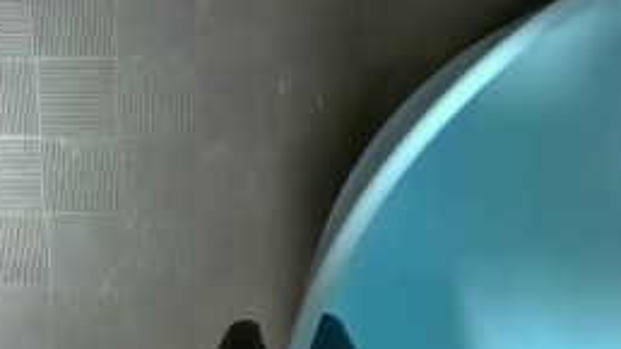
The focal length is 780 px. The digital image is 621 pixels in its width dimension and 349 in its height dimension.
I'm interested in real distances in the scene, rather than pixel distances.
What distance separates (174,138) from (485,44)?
0.050 m

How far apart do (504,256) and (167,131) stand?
0.183ft

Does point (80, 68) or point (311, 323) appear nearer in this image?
point (311, 323)

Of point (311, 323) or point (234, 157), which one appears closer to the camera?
point (311, 323)

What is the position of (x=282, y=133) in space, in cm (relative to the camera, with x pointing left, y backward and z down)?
(0.4, -12.2, -0.7)

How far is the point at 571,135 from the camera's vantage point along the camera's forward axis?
118mm

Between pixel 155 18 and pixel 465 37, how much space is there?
0.155ft

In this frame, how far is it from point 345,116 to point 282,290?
31 mm

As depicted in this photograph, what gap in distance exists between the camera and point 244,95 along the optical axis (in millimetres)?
120

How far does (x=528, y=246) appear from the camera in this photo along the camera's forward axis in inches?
4.90

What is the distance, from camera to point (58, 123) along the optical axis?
0.396 feet

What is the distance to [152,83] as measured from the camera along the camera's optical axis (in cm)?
11.9

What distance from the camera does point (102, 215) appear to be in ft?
0.412

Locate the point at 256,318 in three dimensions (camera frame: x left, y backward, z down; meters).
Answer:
(0.009, -0.132, 0.024)

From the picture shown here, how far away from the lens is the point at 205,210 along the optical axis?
12.6cm

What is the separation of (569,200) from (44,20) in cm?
8.5

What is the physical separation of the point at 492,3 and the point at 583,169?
0.029 meters

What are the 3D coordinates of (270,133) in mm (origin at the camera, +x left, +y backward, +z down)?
(6, -122, -7)

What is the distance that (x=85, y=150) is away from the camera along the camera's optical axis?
0.122m

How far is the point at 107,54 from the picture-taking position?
118 millimetres
